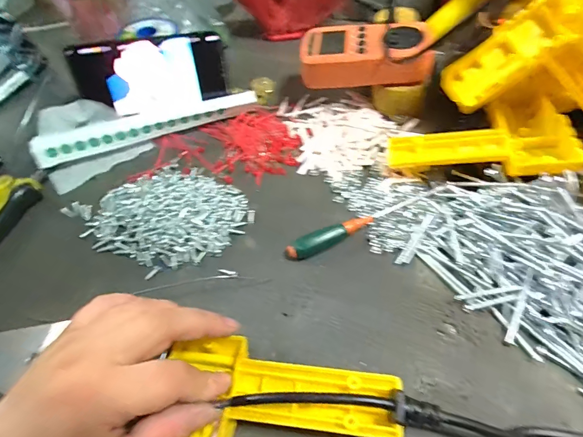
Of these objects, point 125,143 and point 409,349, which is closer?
point 409,349

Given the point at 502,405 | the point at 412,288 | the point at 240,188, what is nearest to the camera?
the point at 502,405

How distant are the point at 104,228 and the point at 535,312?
346 mm

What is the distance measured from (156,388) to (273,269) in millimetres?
132

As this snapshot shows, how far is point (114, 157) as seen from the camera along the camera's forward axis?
1.163 ft

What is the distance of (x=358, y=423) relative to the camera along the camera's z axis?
0.19 m

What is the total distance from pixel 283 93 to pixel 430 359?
324 millimetres

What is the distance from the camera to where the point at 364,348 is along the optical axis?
0.798 ft

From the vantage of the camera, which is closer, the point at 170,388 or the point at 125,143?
the point at 170,388

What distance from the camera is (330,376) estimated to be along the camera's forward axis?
20.7 centimetres

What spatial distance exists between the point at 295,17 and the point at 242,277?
0.39 metres

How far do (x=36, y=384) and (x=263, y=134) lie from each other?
275 millimetres

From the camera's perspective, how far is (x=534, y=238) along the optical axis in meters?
0.25

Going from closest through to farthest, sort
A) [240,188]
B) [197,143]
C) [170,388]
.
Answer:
[170,388]
[240,188]
[197,143]

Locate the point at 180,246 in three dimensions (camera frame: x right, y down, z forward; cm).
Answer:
(-9.3, 2.4, 29.4)

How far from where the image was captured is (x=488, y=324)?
24.8cm

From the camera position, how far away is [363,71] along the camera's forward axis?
1.126 feet

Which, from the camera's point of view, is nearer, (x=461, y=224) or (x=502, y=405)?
(x=502, y=405)

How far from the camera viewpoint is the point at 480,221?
273 mm

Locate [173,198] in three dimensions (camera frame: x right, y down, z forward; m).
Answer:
(-0.106, -0.018, 0.313)

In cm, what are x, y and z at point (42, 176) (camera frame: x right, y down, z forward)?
(-24.6, -4.2, 34.4)

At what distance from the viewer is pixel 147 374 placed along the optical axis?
0.18 metres

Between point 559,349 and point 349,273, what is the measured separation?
0.483ft
